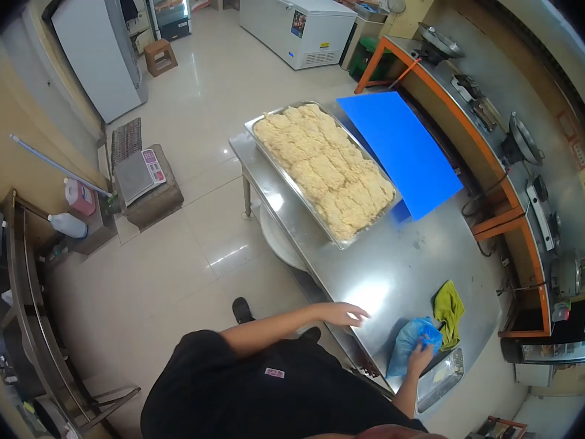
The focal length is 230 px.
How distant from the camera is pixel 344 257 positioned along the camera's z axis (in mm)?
752

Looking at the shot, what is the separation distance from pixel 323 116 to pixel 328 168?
0.811 ft

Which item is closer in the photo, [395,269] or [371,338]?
[371,338]

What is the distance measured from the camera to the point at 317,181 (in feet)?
2.189

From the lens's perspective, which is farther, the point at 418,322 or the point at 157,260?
the point at 157,260

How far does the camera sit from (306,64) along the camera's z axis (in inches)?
92.94

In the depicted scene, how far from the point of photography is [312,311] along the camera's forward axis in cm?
47.5

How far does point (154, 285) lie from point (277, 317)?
1.457 m

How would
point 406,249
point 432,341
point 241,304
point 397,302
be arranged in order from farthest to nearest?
point 241,304, point 406,249, point 397,302, point 432,341

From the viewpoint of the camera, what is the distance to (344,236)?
0.646 metres

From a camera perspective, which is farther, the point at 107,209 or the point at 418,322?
the point at 107,209

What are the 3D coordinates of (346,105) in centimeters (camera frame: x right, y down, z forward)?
(23.9, -50.1, 87.9)

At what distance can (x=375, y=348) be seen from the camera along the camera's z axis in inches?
26.39

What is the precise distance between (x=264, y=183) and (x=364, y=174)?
1.133ft

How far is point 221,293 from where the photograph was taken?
145.2 centimetres

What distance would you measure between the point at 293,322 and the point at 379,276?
1.414 ft

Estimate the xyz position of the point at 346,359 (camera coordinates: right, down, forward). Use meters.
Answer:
(0.409, 1.054, 1.435)

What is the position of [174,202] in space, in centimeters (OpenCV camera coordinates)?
(-89.2, -13.0, 153.2)

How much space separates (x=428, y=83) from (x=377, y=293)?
1.906 metres

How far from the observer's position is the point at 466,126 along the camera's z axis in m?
1.373

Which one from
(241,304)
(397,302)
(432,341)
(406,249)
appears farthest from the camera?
(241,304)

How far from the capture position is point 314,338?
4.561ft

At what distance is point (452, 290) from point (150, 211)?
6.051 feet
